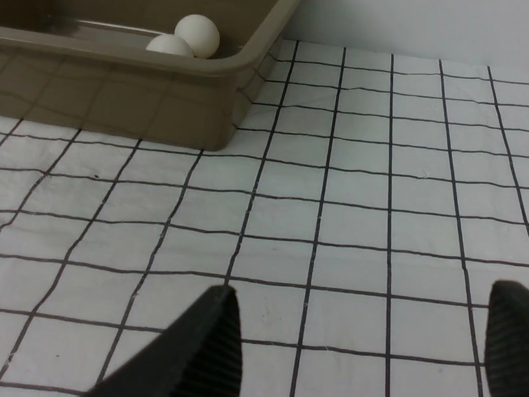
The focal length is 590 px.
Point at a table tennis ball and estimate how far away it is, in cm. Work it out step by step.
Pixel: (196, 30)
Opposite edges: (184, 17), (215, 51)
Size in the image = √((215 − 184)² + (51 − 17)²) = 46 px
Physical size ≈ 4.0 cm
Distance = focal length × physical size / size in the image = 590 × 4.0 / 46 = 51.3 cm
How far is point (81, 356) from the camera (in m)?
0.303
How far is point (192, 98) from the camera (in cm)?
40.1
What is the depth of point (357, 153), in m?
0.460
